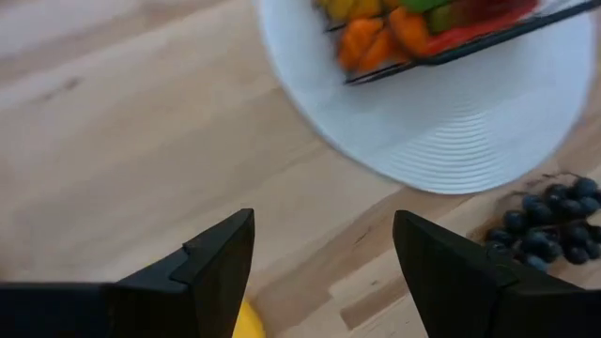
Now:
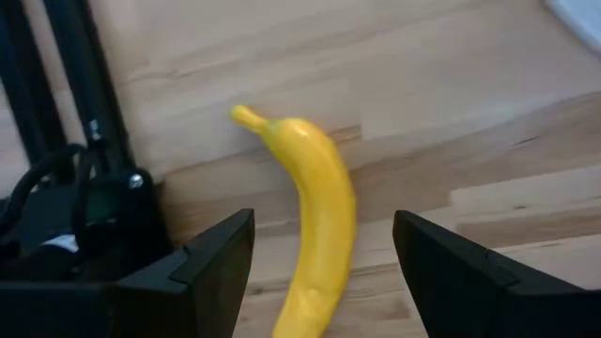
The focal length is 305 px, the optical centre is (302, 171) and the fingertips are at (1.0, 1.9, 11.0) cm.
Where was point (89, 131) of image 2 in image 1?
out of view
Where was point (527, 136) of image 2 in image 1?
[360, 234]
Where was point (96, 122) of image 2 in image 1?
out of view
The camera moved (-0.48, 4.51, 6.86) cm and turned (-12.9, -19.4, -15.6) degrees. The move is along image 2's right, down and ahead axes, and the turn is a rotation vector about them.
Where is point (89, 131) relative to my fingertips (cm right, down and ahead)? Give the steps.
Same point in image 1: out of view, so can't triangulate
Depth: about 21.2 cm
Right of the camera: about -15.0 cm
Down from the camera: about -2.8 cm
Offset = (right, down, depth) - fingertips = (-15.0, -2.8, 21.2) - (1.0, 1.9, 11.0) = (-16.0, -4.7, 10.2) cm
Between the fingers? no
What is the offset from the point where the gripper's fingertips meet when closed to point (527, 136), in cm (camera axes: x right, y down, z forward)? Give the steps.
Same point in image 1: (360, 234)
Lens distortion: small
Corrected for the turn = (360, 234) rotated by (12.9, 19.4, 15.6) degrees = (462, 198)
Parallax in x = 462 - 527 = -65 px
Pixels from centre = 462 - 302 = 160 px
Depth = (focal length * move right - pixels from centre * move ahead) / parallax = (305 * (-0.48) - 160 * 6.86) / (-65) = (-146.4 - 1097.6) / (-65) = -1244 / (-65) = 19.1 cm
Right of the camera = (x - centre x) * depth / focal length = (527 - 302) * 19.1 / 305 = 14.1 cm
Down from the camera = (y - centre y) * depth / focal length = (136 - 171) * 19.1 / 305 = -2.2 cm
Offset = (right, down, depth) - fingertips = (14.1, -2.2, 19.1) - (1.0, 1.9, 11.0) = (13.1, -4.1, 8.1) cm
Between the fingers? no
